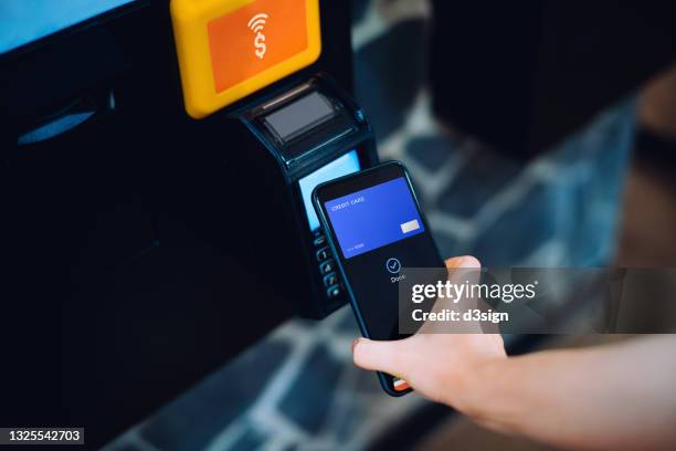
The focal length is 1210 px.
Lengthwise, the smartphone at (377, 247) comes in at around 6 inches.
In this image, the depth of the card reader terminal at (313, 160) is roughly 29 inches.
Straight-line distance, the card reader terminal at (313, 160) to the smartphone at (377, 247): 3 inches.
